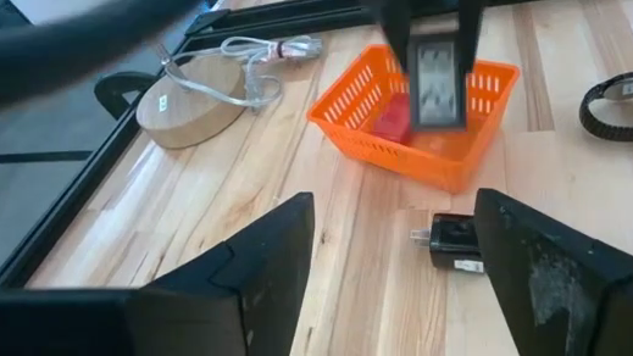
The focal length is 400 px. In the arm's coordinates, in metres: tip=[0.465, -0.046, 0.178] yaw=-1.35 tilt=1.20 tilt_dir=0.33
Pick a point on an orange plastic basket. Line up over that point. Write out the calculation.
Orange plastic basket: pixel (373, 113)
Where the gripper would land: below the picture
Offset right in the picture ≈ -0.045 m
Offset up in the picture ≈ 0.257 m
Picture right, in the arm's axes = (cos(yaw), sin(yaw)) = (cos(-1.35), sin(-1.35)) = (0.219, -0.976)
Picture up, in the arm's axes = (-sin(yaw), cos(yaw)) = (0.976, 0.219)
Move = offset right × picture right + offset up × picture up = -0.045 × (0.219, -0.976) + 0.257 × (0.976, 0.219) = (0.241, 0.100) m
New position = tip + move = (0.465, -0.046) + (0.241, 0.100) = (0.706, 0.054) m
Distance to move = √(0.241² + 0.100²) = 0.261 m
Already lined up (within 0.02 m)? 0.261 ≥ 0.02, so no
